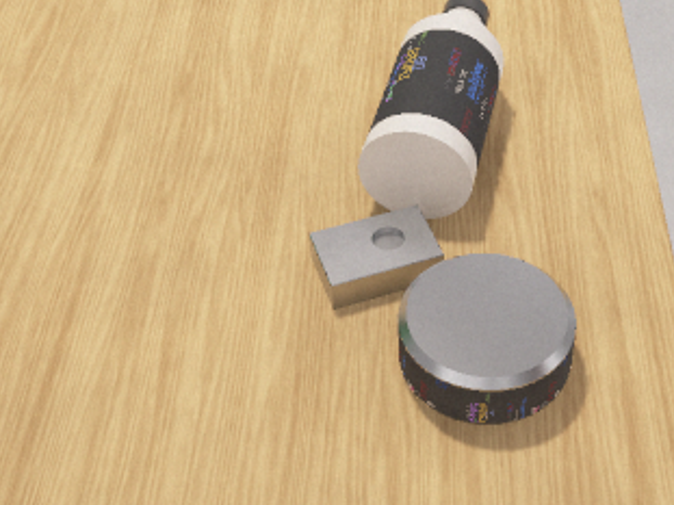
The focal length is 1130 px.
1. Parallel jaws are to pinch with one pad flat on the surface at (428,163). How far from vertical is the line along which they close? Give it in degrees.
90
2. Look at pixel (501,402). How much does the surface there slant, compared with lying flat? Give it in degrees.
90
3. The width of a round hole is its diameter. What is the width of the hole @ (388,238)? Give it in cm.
2
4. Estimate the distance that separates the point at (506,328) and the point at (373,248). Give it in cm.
10
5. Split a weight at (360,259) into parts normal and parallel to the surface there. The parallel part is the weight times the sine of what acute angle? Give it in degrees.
0
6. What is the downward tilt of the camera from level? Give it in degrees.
46
